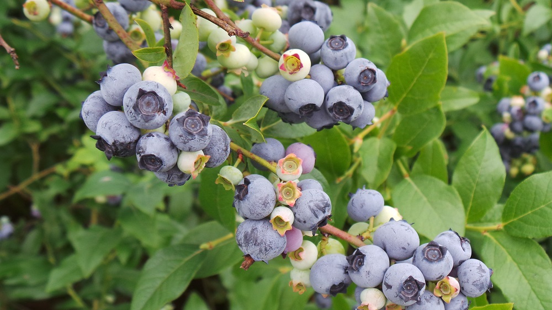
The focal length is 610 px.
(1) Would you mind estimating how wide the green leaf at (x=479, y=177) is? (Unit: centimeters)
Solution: 2.3 centimeters
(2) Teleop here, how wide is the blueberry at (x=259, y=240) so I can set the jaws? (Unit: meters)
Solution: 0.016 meters
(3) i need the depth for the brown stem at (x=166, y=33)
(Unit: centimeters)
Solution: 20.9 centimeters
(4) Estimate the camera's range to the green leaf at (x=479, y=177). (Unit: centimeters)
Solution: 28.0 centimeters
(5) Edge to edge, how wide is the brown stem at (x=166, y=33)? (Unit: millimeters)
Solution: 2 millimeters
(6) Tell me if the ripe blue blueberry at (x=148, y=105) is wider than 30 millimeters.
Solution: no
